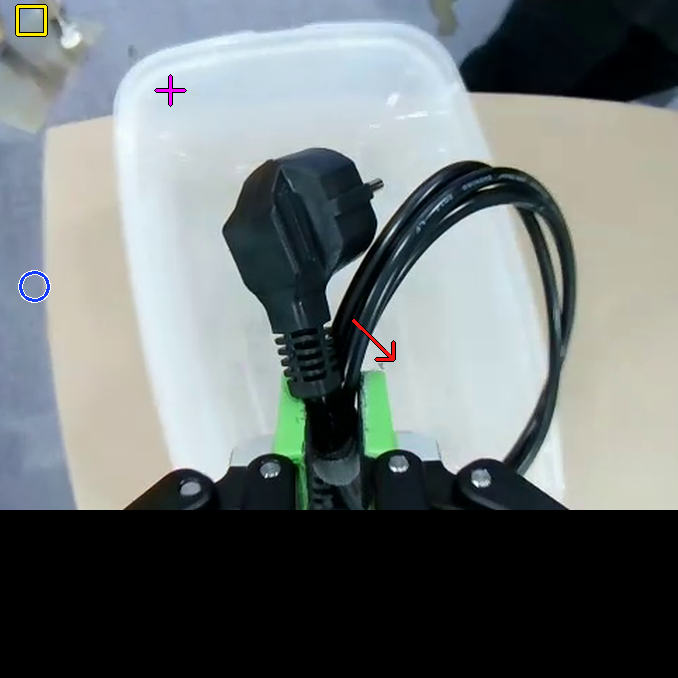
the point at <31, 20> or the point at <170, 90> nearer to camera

the point at <170, 90>

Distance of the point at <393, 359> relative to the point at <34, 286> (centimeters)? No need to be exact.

about 111 centimeters

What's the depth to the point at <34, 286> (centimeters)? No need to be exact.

about 114 centimeters

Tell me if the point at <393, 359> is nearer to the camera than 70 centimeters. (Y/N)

Y

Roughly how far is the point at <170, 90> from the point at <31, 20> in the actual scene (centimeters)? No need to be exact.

about 144 centimeters

